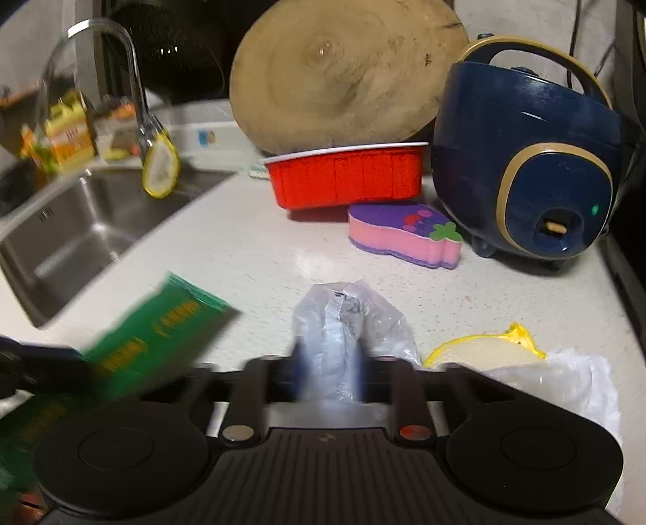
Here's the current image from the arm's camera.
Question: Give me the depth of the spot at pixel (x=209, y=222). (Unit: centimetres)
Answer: 34.3

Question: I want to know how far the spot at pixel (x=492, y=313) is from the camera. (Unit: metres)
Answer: 0.224

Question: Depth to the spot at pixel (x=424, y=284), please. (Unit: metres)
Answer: 0.254

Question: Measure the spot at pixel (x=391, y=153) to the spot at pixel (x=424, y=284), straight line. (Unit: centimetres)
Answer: 12.5

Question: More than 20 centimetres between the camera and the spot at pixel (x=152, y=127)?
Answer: Yes.

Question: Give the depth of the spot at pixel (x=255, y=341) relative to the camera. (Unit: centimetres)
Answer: 21.0

